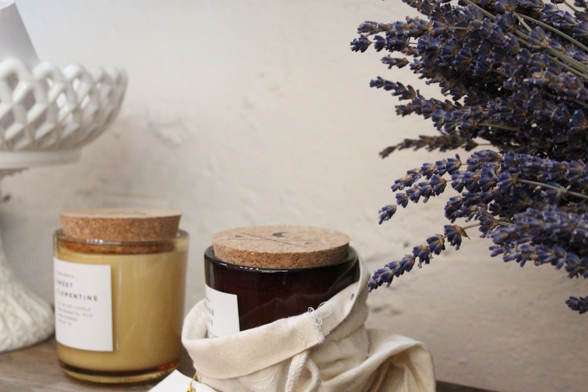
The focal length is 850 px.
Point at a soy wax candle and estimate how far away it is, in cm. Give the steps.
Location: (119, 293)
Opposite edges: (116, 382), (124, 208)
Apparent size = sqrt((124 - 116)^2 + (382 - 208)^2) = 174 px
Actual size: about 10.4 cm
Distance = focal length * actual size / apparent size = 850 * 10.4 / 174 = 50.8 cm
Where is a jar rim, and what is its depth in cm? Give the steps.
Location: (114, 243)
Opposite edges: (54, 237), (187, 237)
Apparent size = 187 - 54 = 133 px
Actual size: about 8.0 cm
Distance = focal length * actual size / apparent size = 850 * 8.0 / 133 = 51.1 cm
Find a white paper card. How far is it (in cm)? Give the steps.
Location: (83, 305)
Opposite edges: (76, 263), (91, 350)
Apparent size = sqrt((91 - 76)^2 + (350 - 263)^2) = 88 px
Actual size: about 5.2 cm
Distance = focal length * actual size / apparent size = 850 * 5.2 / 88 = 50.2 cm
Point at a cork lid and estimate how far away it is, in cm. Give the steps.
Location: (280, 247)
Opposite edges: (212, 245), (347, 247)
Apparent size = sqrt((347 - 212)^2 + (247 - 245)^2) = 135 px
Actual size: about 7.2 cm
Distance = focal length * actual size / apparent size = 850 * 7.2 / 135 = 45.3 cm
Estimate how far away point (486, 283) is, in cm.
55.0
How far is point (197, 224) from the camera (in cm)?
63.2
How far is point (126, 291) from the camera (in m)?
0.50
